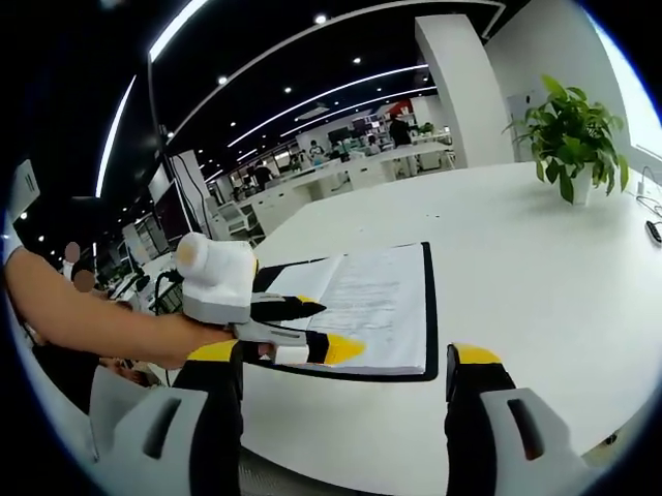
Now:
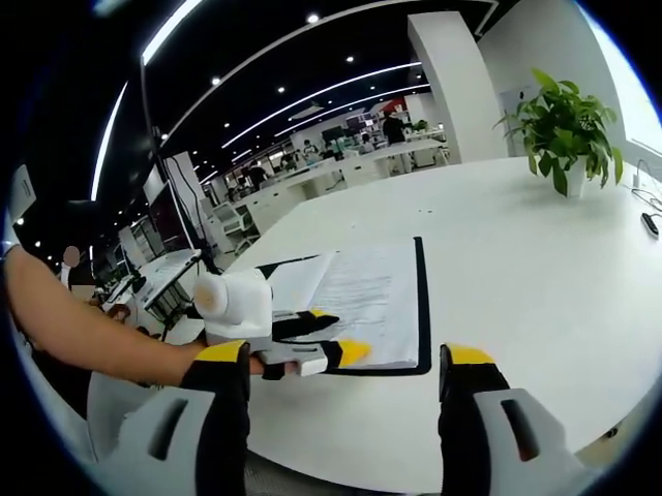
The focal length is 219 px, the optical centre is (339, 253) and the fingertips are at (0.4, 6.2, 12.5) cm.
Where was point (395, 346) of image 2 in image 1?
[403, 351]
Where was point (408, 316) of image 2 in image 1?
[415, 322]
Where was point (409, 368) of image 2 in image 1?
[416, 374]
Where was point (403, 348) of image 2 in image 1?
[411, 354]
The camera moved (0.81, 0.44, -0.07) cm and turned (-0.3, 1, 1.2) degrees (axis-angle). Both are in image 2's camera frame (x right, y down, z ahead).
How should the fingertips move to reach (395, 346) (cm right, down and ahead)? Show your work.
Match in image 1: (403, 351)
Lens distortion: small
Without the rotation = (403, 351) rotated by (0.3, -1, -1.2) degrees = (401, 348)
Parallax in x = 401 - 395 = 6 px, too small to triangulate
Depth by eye ≈ 23.8 cm
Right of the camera ≈ 6.7 cm
Down from the camera ≈ 11.1 cm
Offset = (right, down, depth) - fingertips = (6.7, 11.1, 23.8) - (0.4, 6.2, 12.5) = (6.3, 4.9, 11.3) cm
Is that point where the fingertips would close? no
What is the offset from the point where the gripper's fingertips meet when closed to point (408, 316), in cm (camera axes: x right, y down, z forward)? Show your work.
Match in image 1: (415, 322)
Lens distortion: small
Without the rotation = (415, 322) rotated by (0.3, -1, -1.2) degrees = (412, 319)
Parallax in x = 412 - 408 = 4 px, too small to triangulate
Depth by eye ≈ 27.4 cm
Right of the camera ≈ 9.1 cm
Down from the camera ≈ 8.5 cm
Offset = (right, down, depth) - fingertips = (9.1, 8.5, 27.4) - (0.4, 6.2, 12.5) = (8.7, 2.3, 14.9) cm
Is that point where the fingertips would close? no
